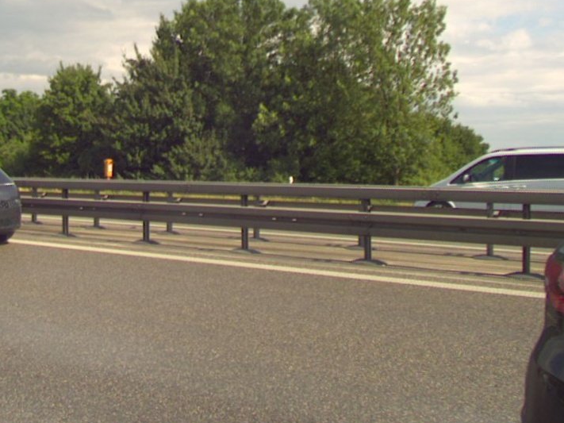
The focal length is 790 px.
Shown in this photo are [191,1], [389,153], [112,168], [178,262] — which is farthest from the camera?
[191,1]

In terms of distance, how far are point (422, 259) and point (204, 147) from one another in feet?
101

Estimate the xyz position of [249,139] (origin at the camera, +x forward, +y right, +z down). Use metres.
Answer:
(43.84, -1.77, -3.82)

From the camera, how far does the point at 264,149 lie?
1723 inches

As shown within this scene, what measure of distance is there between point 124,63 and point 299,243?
34681 millimetres

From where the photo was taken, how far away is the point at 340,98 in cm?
4328

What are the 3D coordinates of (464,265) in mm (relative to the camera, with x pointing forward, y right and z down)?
(11708, 2426, 696)

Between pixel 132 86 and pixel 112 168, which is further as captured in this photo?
pixel 132 86

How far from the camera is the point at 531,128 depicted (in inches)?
114

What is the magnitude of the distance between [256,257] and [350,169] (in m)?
29.3

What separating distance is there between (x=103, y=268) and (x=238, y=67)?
1315 inches

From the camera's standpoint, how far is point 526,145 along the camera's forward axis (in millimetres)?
2816

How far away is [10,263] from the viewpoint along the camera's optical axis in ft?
34.5

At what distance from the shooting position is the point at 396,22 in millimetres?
37670

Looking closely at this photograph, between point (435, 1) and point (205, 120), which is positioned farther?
point (205, 120)

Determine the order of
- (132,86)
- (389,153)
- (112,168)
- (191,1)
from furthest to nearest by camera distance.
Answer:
(191,1), (132,86), (112,168), (389,153)

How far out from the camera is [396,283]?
30.6 feet

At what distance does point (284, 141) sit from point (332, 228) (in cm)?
3267

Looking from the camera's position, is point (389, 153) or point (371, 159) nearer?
point (389, 153)

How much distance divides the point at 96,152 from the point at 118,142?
15.5 ft

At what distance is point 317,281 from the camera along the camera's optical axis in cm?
949

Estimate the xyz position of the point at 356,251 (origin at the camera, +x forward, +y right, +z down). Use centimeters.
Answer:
(1329, 115, 61)

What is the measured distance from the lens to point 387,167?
4139 cm
